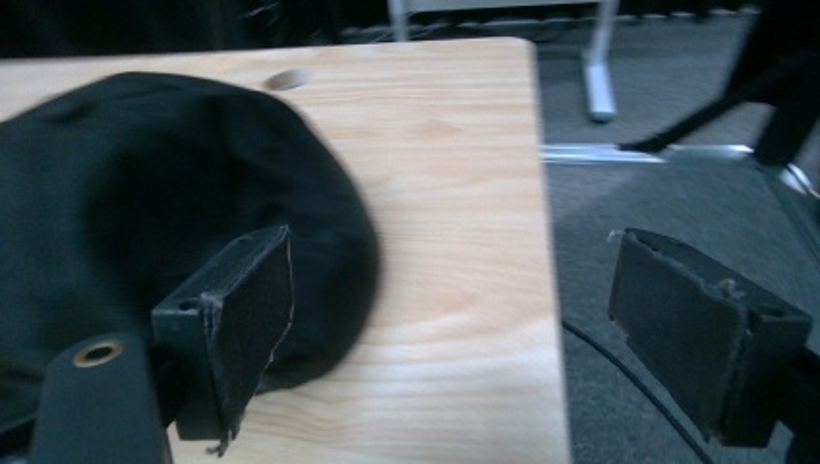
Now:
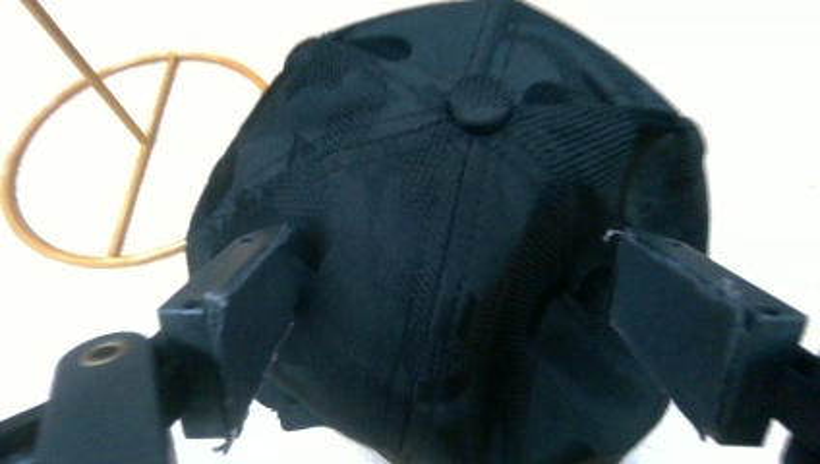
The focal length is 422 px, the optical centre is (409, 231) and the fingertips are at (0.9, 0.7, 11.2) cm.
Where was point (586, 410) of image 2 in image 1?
[195, 247]
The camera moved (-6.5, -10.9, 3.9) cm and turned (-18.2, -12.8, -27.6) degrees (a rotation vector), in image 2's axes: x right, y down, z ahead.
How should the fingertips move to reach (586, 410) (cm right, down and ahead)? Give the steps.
Same point in image 1: (195, 247)
Lens distortion: small
Corrected for the turn = (195, 247) rotated by (18.2, 12.8, 27.6) degrees = (338, 38)
Parallax in y = 38 - 410 = -372 px
Pixels from centre = 38 - 231 = -193 px
Depth = (focal length * move down - pixels from centre * move ahead) / parallax = (422 * (-10.9) - (-193) * 3.9) / (-372) = (-4599.8 - (-752.7)) / (-372) = -3847.1 / (-372) = 10.3 cm
Right of the camera = (x - centre x) * depth / focal length = (586 - 409) * 10.3 / 422 = 4.3 cm
Down from the camera = (y - centre y) * depth / focal length = (410 - 231) * 10.3 / 422 = 4.4 cm
From the fingertips = (right, down, depth) - fingertips = (4.3, 4.4, 10.3) - (0.9, 0.7, 11.2) = (3.4, 3.7, -0.9) cm
Between the fingers? no
